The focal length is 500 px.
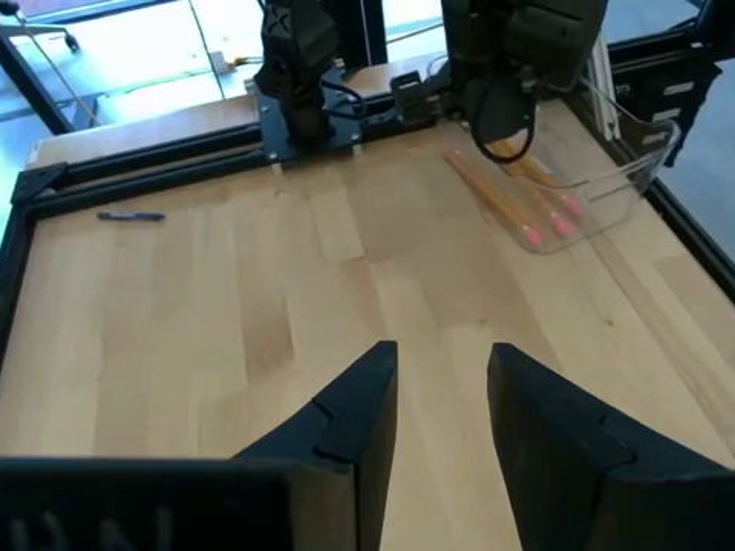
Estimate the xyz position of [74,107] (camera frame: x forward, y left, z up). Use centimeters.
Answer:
(226.4, 128.9, 73.9)

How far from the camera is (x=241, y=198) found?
0.63 meters

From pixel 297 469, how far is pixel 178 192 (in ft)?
2.19

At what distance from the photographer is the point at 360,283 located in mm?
526

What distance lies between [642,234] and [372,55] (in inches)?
27.18

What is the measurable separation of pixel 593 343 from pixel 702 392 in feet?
0.32

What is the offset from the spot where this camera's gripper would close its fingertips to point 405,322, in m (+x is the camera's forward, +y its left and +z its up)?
(0.382, -0.020, -0.026)

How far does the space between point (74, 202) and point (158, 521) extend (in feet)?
2.35

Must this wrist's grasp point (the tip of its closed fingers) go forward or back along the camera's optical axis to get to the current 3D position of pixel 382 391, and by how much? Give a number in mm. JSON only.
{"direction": "back", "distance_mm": 29}

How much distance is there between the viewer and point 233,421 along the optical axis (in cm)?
45.1

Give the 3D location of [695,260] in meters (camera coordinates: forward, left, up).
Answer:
(0.491, -0.341, 0.015)

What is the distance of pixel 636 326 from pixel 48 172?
0.73 metres

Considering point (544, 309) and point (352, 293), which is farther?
point (352, 293)

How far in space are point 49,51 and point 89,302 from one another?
2891 mm

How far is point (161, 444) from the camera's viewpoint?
44.5cm

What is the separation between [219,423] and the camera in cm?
45.1

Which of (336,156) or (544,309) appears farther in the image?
(336,156)

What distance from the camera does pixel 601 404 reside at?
7.2 centimetres

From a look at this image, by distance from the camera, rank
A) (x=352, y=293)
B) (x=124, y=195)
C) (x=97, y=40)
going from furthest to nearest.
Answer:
(x=97, y=40) > (x=124, y=195) > (x=352, y=293)

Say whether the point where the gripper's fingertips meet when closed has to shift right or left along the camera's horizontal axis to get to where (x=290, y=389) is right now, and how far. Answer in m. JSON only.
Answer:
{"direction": "left", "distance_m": 0.088}

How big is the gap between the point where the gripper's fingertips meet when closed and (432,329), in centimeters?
37.8

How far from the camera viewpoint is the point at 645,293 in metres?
0.47

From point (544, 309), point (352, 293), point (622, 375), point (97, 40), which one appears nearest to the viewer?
point (622, 375)

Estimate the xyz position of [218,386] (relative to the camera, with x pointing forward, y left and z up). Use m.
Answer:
(0.474, 0.140, -0.105)

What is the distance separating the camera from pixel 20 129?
2498mm

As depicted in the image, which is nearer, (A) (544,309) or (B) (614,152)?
(A) (544,309)

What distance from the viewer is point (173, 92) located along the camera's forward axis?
2.38 metres
